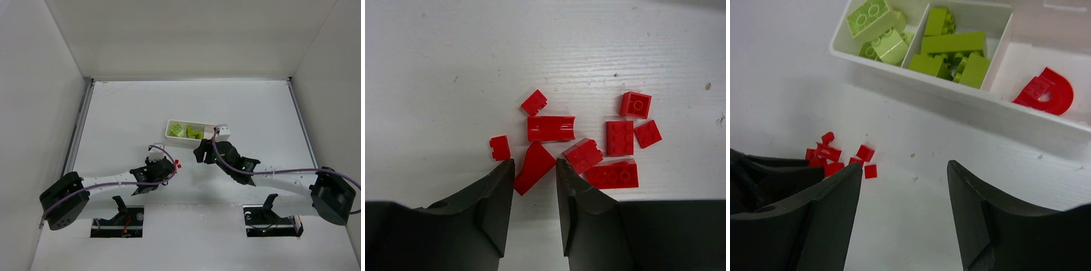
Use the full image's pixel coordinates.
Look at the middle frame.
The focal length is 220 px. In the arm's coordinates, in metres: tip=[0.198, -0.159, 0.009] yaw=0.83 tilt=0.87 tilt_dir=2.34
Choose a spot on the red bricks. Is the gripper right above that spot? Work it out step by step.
Red bricks: at (551, 127)
Spot straight below the gripper: (538, 162)
Gap right in the picture ≈ 0.009 m
Gap up in the picture ≈ 0.023 m
Picture right, in the arm's axes = (cos(yaw), sin(yaw)) = (cos(0.83), sin(0.83)) = (0.675, 0.738)
Picture up, in the arm's axes = (-sin(yaw), cos(yaw)) = (-0.738, 0.675)
Move = gap right × picture right + gap up × picture up = 0.009 × (0.675, 0.738) + 0.023 × (-0.738, 0.675) = (-0.011, 0.022) m
Goal = tip + move = (0.198, -0.159) + (-0.011, 0.022) = (0.187, -0.137) m
Length of the move = √((-0.011)² + 0.022²) = 0.025 m
Lined up (within 0.02 m)? 0.025 ≥ 0.02, so no
